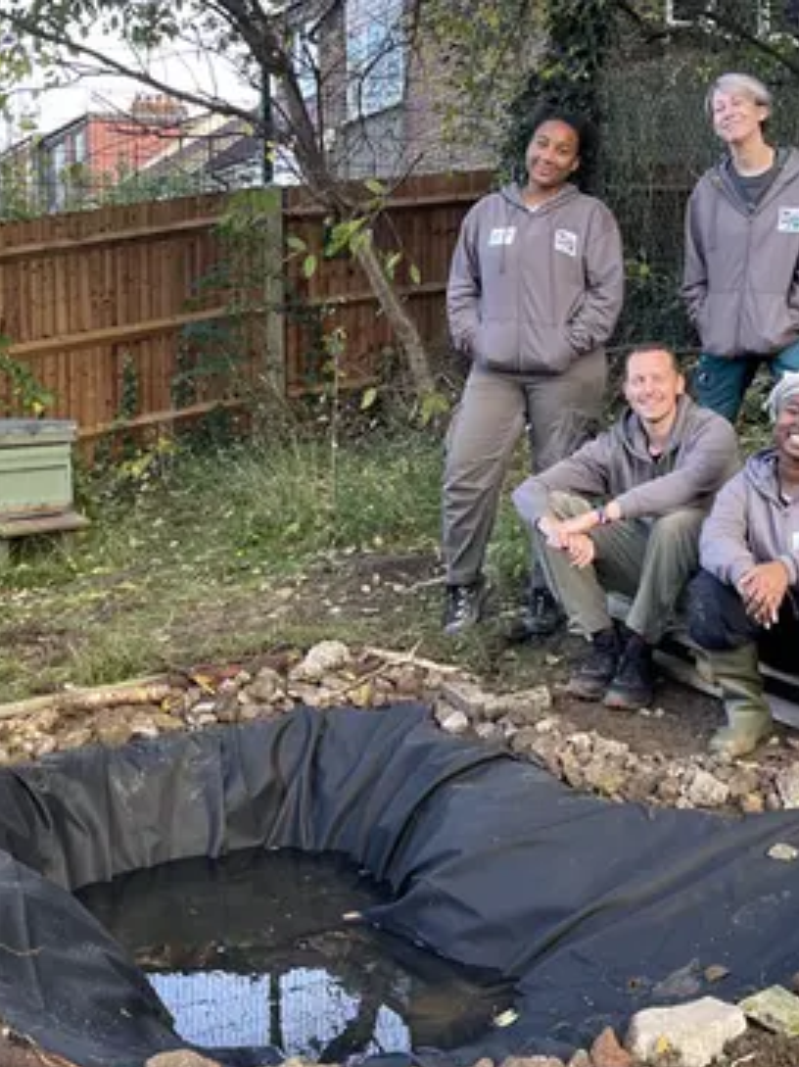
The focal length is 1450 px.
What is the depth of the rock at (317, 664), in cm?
513.7
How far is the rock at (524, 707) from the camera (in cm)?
461.1
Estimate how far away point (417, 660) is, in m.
5.13
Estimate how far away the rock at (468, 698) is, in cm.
472.3
